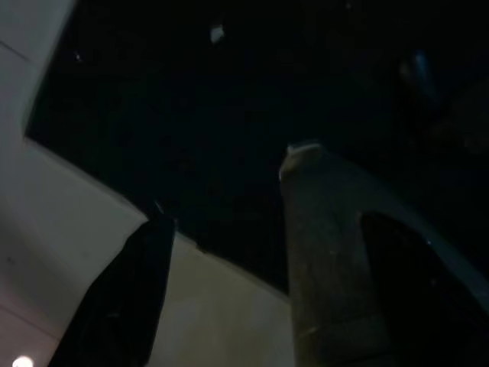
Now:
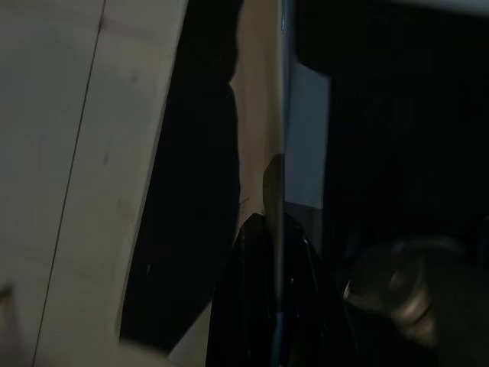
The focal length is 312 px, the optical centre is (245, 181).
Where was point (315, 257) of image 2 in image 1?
on the gripper
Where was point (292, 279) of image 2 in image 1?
on the gripper
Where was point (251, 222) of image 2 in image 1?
on the gripper
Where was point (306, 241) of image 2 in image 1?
on the gripper
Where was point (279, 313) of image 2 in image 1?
on the gripper
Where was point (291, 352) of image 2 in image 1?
on the gripper
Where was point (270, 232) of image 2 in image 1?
on the gripper
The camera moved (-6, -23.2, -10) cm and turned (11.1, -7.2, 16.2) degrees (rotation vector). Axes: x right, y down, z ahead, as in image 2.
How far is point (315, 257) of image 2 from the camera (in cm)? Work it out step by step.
Match in image 1: it moves with the camera, so can't triangulate
Estimated depth: about 7.8 cm
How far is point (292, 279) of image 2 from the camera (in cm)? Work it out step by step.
Match in image 1: it moves with the camera, so can't triangulate
Estimated depth: about 7.6 cm
